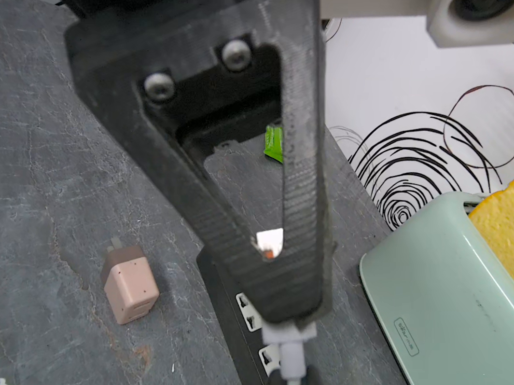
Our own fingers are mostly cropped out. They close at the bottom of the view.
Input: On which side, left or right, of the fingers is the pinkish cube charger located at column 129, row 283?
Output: left
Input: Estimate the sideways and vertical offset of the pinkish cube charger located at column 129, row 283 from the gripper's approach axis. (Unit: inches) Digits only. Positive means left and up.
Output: [4.9, -2.9]
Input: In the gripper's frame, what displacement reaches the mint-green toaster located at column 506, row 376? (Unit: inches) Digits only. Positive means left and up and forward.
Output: [-7.5, -7.0, 5.3]
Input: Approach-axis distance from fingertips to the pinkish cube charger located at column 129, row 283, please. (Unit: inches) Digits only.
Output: 5.1
